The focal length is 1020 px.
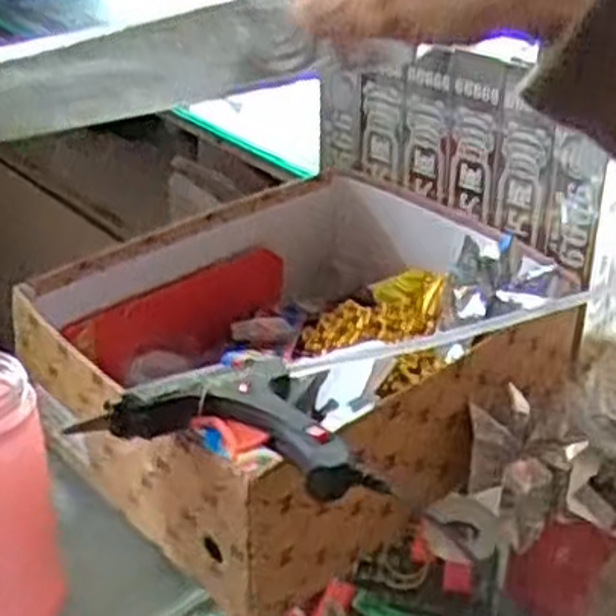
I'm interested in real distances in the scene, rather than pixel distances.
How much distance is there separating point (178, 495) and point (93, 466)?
0.332ft

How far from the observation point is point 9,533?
548 millimetres

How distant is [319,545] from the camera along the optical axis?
1.893 ft

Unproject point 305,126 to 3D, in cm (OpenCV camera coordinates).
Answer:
(-0.2, -18.6, 103.4)

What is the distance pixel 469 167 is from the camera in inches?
30.40

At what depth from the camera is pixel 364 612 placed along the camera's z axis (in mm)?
868

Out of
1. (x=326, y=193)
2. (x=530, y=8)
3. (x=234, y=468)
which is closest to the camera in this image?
(x=530, y=8)

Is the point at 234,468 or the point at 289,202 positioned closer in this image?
the point at 234,468

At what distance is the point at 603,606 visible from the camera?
781 mm

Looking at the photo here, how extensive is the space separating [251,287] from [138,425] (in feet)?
0.909

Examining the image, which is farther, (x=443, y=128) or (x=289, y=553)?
(x=443, y=128)

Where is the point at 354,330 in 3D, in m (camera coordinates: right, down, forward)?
(0.033, 0.016, 0.734)

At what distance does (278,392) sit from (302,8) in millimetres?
219

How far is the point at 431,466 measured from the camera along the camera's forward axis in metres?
0.640

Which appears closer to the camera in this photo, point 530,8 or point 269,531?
point 530,8

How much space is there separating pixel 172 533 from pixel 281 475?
0.108 meters

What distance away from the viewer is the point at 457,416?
0.637 metres

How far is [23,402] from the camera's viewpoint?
0.533 m

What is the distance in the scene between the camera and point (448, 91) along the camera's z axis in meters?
0.754

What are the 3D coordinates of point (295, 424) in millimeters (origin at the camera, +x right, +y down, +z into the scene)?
(-7, 60, 530)

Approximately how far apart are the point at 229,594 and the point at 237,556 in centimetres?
4.6

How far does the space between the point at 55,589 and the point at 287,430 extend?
0.168m

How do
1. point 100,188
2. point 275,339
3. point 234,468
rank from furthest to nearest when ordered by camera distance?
point 100,188, point 275,339, point 234,468
